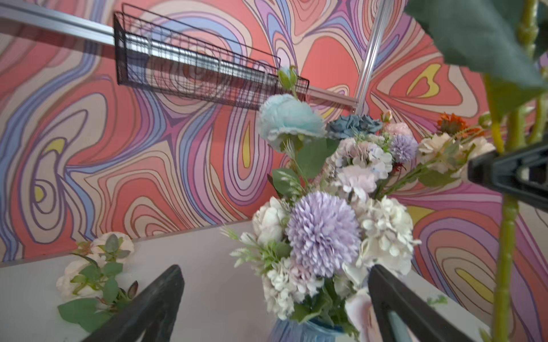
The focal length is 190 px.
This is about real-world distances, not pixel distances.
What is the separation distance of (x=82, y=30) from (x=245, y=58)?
0.339 meters

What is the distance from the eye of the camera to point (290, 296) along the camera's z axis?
15.7cm

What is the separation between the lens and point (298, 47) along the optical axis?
625mm

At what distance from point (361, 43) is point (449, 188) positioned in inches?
22.55

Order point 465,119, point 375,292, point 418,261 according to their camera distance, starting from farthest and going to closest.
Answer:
1. point 418,261
2. point 465,119
3. point 375,292

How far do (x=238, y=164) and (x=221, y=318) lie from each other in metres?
0.398

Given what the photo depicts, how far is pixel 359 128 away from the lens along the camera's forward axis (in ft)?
1.710

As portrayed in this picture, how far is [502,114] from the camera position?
0.118m

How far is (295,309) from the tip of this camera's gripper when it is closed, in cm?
8.9

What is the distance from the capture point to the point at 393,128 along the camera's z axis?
0.492 m

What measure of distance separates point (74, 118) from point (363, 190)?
1.898 feet

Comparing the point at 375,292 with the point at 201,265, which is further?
the point at 201,265

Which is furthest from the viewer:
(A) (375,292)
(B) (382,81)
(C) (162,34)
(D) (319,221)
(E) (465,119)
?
(B) (382,81)

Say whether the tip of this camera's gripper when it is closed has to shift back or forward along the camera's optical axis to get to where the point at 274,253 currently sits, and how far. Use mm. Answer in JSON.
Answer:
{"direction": "forward", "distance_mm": 81}

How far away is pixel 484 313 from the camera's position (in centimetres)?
51.2

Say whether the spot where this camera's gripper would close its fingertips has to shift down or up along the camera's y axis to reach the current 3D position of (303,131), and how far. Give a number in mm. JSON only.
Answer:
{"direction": "up", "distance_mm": 90}

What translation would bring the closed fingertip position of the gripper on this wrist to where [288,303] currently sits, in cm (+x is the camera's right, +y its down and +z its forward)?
(1.1, 5.1, 6.0)

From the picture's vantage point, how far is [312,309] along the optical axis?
0.160 meters

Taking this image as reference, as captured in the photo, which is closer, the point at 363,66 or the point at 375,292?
the point at 375,292

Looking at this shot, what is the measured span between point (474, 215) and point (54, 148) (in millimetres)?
1035

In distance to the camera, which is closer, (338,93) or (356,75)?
(338,93)

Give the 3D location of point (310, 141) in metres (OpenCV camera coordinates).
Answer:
(0.042, -0.030, 0.232)

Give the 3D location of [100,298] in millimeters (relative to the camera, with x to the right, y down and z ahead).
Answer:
(-340, 237, 371)

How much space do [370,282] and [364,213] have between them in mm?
81

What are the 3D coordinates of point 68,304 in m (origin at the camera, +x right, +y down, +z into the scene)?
(-0.363, 0.222, 0.334)

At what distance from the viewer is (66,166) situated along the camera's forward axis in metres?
0.427

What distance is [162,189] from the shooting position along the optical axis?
21.42 inches
